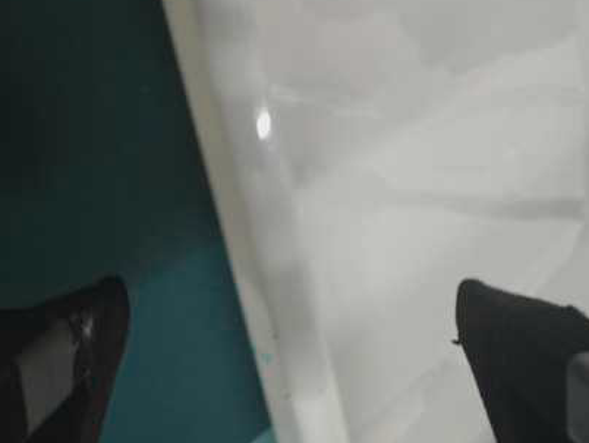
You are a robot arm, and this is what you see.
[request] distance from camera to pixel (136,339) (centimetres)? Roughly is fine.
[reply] 20 cm.
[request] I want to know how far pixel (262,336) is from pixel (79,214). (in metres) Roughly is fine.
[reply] 0.05 m.
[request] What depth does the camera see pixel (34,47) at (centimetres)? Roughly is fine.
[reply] 17 cm.
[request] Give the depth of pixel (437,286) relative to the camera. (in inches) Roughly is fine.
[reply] 11 in.
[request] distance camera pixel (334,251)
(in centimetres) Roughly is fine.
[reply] 24 cm.
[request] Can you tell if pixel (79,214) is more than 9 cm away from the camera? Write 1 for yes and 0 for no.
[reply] 1
